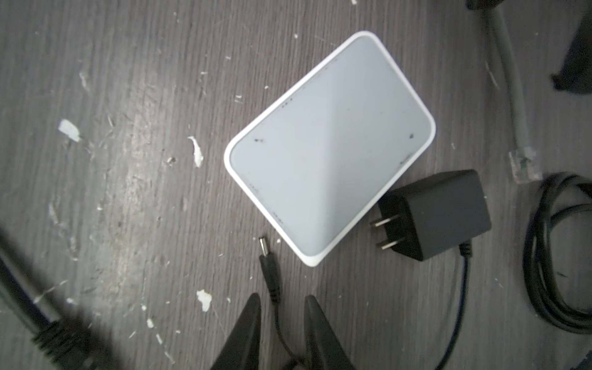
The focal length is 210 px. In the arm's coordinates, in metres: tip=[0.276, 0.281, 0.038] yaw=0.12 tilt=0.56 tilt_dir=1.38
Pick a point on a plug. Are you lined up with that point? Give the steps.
Plug: pixel (267, 256)
Going straight down, the gripper lands at: (272, 284)
Gap right in the picture: about -0.003 m
Gap up in the picture: about 0.014 m
Picture right, in the arm's axes = (cos(yaw), sin(yaw)) = (cos(0.12), sin(0.12)) = (0.993, 0.120)
Picture up, in the arm's axes = (-sin(yaw), cos(yaw)) = (-0.120, 0.993)
Move = gap right * picture right + gap up * picture up = -0.003 * (0.993, 0.120) + 0.014 * (-0.120, 0.993) = (-0.005, 0.014) m
New position = tip + move = (0.276, 0.281) + (-0.005, 0.014) = (0.271, 0.295) m
Distance to move = sqrt((-0.005)^2 + 0.014^2) = 0.015 m
Lined up (within 0.02 m)? 0.015 < 0.02, so yes
